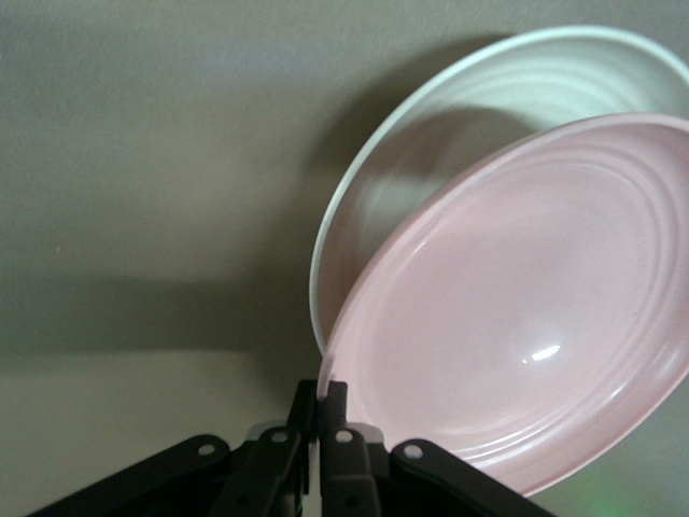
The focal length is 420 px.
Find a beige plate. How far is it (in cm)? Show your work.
Position in the image: (452, 120)
Endpoints: (312, 256), (647, 41)
Size in pixels = sqrt((647 - 312)^2 + (256 - 41)^2) = 398 px
True size: about 15.9 cm
Depth = focal length * true size / size in pixels = 420 * 15.9 / 398 = 16.8 cm
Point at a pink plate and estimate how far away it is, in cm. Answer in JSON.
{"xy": [516, 313], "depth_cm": 18.2}
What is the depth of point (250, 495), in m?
0.09
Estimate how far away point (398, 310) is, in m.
0.17
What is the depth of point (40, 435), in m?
0.21
